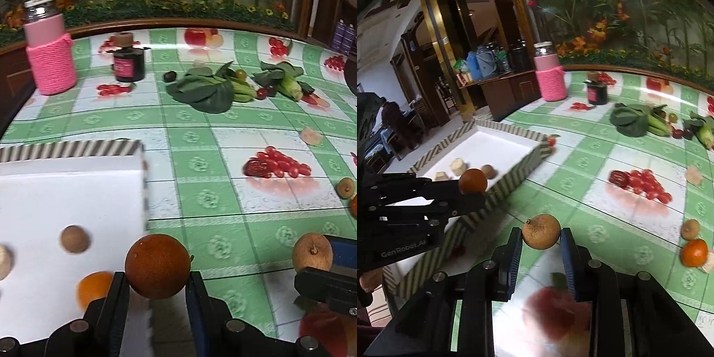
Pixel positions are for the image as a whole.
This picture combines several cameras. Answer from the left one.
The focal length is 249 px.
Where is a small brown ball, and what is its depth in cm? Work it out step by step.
Location: (75, 239)
Endpoints: (63, 229), (85, 251)
Size in pixels = √((85 - 63)² + (251 - 229)²) = 31 px
True size ≈ 2.4 cm
Depth = focal length × true size / size in pixels = 249 × 2.4 / 31 = 19.3 cm
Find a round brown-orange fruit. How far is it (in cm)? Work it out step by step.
Location: (157, 265)
Endpoints: (149, 298), (166, 235)
Size in pixels = √((166 - 149)² + (298 - 235)²) = 65 px
True size ≈ 3.0 cm
Depth = focal length × true size / size in pixels = 249 × 3.0 / 65 = 11.5 cm
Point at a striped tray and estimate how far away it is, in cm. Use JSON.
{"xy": [35, 150], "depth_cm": 22.5}
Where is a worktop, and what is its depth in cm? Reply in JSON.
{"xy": [208, 176], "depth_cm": 25.0}
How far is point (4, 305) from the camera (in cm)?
16.1
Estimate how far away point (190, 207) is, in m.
0.227
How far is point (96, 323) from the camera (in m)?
0.083
